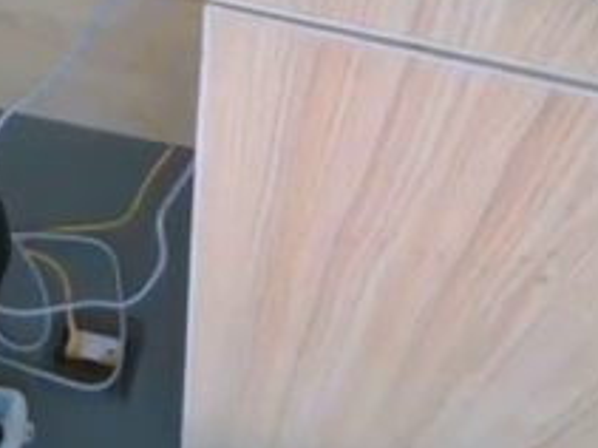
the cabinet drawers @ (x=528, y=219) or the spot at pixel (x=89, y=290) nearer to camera The cabinet drawers @ (x=528, y=219)
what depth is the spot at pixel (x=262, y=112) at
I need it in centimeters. 46.4 centimeters
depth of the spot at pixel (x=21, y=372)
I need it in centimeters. 105.1 centimeters
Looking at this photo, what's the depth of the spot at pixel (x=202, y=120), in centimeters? 47.9 centimeters
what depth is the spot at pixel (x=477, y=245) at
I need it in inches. 21.0 inches
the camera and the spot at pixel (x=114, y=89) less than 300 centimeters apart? Yes
